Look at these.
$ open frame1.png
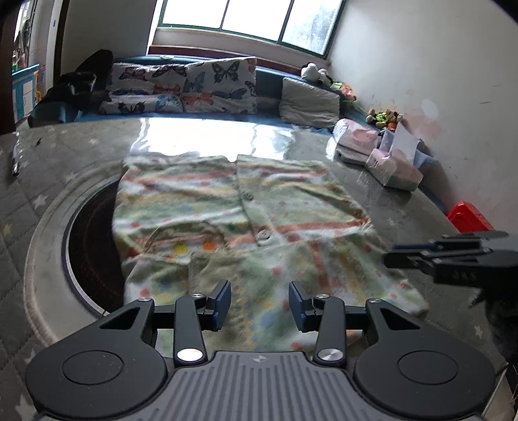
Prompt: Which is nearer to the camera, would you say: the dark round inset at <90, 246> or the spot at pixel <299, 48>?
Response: the dark round inset at <90, 246>

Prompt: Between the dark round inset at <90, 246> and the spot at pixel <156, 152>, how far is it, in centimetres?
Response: roughly 20.2 centimetres

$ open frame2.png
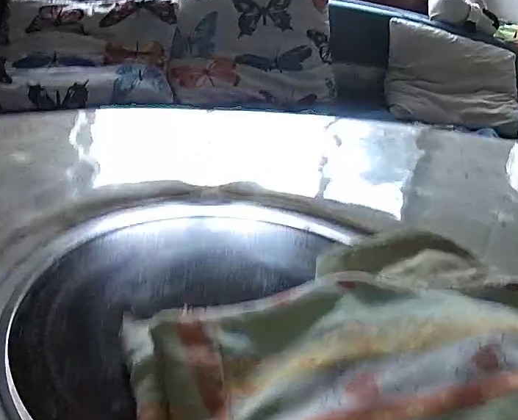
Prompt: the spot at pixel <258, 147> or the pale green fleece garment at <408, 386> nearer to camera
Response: the pale green fleece garment at <408, 386>

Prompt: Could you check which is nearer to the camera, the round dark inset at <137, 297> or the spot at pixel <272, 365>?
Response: the spot at pixel <272, 365>

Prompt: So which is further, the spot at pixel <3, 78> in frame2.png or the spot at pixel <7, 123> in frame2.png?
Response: the spot at pixel <3, 78> in frame2.png

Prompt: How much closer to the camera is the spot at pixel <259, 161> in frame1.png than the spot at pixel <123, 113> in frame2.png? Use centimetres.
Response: 16.4 centimetres

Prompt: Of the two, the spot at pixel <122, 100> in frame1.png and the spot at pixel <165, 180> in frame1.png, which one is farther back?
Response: the spot at pixel <122, 100> in frame1.png

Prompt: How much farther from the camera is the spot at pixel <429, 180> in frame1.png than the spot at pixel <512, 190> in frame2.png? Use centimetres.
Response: 102.5 centimetres

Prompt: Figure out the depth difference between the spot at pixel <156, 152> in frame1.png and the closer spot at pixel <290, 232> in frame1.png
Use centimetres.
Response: roughly 7.0 centimetres

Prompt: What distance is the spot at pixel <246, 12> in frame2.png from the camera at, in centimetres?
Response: roughly 182.7 centimetres

